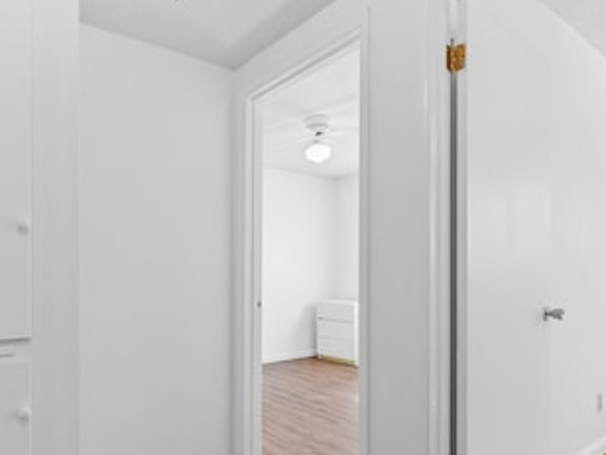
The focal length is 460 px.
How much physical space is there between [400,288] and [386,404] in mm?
438

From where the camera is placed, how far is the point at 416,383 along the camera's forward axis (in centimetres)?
161

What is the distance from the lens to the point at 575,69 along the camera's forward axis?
2.88 metres

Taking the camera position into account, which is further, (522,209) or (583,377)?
(583,377)

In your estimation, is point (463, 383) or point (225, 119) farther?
point (225, 119)

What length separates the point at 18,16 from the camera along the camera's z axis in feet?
4.56

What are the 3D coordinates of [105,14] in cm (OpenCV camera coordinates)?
(-91, -95, 207)

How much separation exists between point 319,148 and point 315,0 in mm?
2454

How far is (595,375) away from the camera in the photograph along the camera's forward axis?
9.57 ft

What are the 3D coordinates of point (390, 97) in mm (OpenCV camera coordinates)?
(296, -459, 1796)

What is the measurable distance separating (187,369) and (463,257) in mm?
1480

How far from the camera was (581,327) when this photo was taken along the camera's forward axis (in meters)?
2.78

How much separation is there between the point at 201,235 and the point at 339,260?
14.7 ft

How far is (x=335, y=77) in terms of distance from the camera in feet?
10.8

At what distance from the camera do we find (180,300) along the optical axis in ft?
7.62

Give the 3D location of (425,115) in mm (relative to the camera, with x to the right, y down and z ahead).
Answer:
(391, -363, 1669)

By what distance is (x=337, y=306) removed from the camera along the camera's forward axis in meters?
6.07

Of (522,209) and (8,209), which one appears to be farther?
(522,209)

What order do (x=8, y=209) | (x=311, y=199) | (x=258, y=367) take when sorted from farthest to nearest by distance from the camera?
(x=311, y=199)
(x=258, y=367)
(x=8, y=209)

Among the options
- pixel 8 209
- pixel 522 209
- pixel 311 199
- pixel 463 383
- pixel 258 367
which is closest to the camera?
pixel 8 209

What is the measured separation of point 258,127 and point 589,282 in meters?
2.11

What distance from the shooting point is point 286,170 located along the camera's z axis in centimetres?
618

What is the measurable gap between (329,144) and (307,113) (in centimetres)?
95
